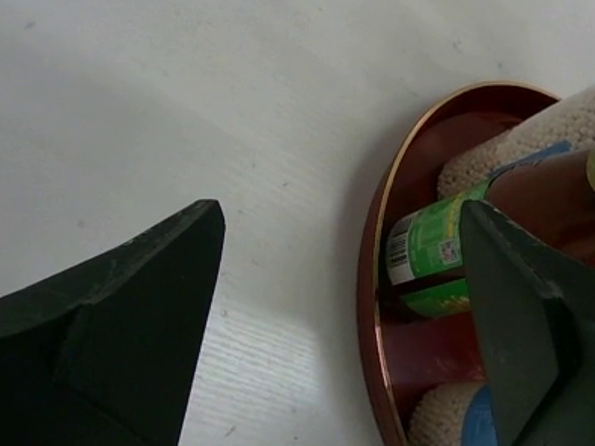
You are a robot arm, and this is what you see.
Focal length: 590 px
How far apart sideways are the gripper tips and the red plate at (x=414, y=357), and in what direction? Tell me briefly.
For the red plate: 0.033m right.
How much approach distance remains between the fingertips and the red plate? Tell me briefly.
Something like 0.022m.
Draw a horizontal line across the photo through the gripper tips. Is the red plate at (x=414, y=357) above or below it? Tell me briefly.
In the photo, the red plate at (x=414, y=357) is below the gripper tips.
